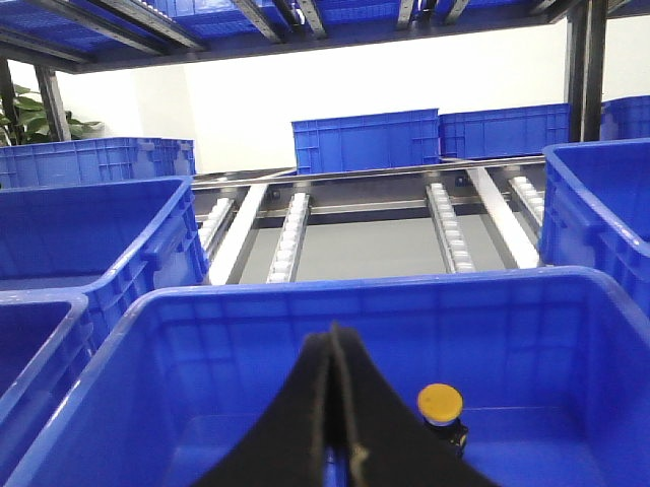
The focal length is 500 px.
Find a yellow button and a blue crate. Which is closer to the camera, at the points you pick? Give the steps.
Yellow button: pixel (439, 400), depth ≈ 43.7 cm
Blue crate: pixel (400, 139), depth ≈ 150.1 cm
Compare the depths: 43.7 < 150.1
Closer: yellow button
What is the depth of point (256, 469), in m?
0.07
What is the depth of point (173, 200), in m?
0.71
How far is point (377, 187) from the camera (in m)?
1.14
